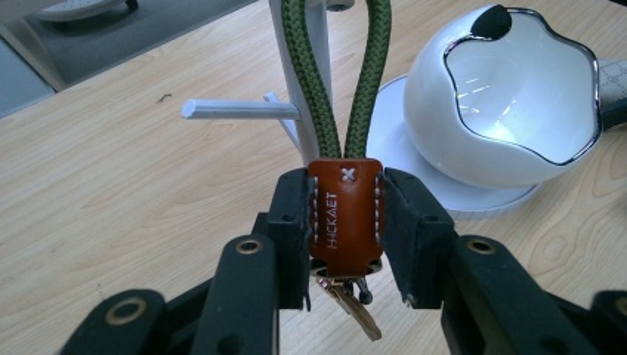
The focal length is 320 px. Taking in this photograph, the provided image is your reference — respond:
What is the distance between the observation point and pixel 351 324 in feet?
0.729

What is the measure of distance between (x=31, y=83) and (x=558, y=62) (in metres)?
1.965

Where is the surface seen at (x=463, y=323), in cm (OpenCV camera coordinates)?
(3.2, 3.2, 6.9)

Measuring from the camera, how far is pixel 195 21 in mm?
1849

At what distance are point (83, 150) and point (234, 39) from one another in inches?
8.71

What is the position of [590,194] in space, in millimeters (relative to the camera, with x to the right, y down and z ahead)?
(230, 14, 264)

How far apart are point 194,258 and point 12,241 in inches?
6.60

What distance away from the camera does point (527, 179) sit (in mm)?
209

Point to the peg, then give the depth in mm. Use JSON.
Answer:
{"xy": [240, 111], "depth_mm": 127}

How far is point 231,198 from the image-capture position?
0.285m

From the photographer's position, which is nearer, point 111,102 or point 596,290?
point 596,290

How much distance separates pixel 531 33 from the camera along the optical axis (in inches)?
9.57

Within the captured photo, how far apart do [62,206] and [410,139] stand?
325 mm

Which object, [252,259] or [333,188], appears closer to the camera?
[252,259]

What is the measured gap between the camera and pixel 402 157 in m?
0.282

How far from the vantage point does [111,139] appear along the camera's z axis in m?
0.336

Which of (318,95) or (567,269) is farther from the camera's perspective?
(567,269)

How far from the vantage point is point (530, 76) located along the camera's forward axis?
0.256 metres
